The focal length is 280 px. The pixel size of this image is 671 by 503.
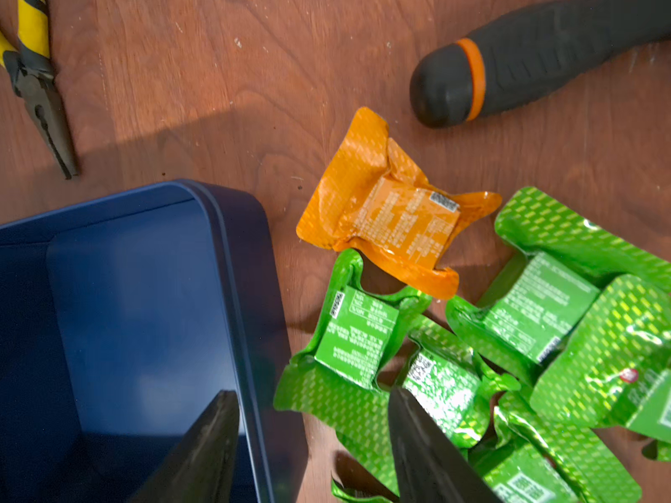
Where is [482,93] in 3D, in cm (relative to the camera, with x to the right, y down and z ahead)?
(6.1, -6.2, 12.2)

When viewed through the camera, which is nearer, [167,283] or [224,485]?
[224,485]

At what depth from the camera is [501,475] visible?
0.145 meters

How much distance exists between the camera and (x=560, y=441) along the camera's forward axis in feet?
0.474

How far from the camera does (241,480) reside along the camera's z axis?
188 mm

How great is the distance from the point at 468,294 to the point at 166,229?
0.632 ft

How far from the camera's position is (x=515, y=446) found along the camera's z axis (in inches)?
5.75

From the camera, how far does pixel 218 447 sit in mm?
71

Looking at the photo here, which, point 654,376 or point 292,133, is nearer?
point 654,376

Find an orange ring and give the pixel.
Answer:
(476,79)

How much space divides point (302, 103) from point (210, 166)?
7.0cm

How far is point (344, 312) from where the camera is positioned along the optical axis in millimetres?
147

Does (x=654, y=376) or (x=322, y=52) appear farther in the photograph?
(x=322, y=52)

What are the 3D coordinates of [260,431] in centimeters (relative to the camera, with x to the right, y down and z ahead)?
(-3.4, 7.6, 12.7)

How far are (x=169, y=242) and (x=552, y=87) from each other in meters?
0.222

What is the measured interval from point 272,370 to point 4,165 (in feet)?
0.860

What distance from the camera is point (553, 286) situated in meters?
0.133

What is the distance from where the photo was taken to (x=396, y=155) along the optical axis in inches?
5.78
